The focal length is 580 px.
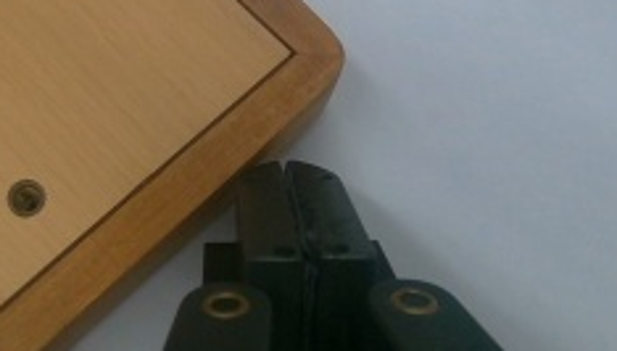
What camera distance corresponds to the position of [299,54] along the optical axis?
4.92 inches

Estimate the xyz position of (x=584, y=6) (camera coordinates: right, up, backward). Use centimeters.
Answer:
(6.5, 4.1, -14.6)

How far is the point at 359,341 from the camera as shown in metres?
0.08

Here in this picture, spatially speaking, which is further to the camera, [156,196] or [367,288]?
[156,196]

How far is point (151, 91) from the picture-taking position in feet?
0.40

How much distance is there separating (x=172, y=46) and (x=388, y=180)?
0.06 meters

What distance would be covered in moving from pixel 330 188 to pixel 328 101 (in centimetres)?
3.4

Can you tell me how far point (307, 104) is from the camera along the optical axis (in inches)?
4.70

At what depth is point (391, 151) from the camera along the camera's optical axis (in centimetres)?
12.7

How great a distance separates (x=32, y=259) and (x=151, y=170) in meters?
0.03

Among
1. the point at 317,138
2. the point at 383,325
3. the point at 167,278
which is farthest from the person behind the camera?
the point at 317,138

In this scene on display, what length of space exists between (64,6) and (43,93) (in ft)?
0.07

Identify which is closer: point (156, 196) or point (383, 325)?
point (383, 325)

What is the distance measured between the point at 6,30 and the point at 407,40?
9.0cm

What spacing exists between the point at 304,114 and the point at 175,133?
0.087 feet

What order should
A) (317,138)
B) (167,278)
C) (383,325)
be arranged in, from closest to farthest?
(383,325) → (167,278) → (317,138)

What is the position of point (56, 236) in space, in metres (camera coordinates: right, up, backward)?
(-0.047, -0.011, -0.102)

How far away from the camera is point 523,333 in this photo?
12.2 centimetres

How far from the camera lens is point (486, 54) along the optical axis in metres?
0.14

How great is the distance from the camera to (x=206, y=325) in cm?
6.6

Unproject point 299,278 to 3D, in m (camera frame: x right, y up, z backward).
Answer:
(-0.002, -0.014, -0.079)

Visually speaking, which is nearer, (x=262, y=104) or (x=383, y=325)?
(x=383, y=325)

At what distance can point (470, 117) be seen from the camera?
0.13 meters
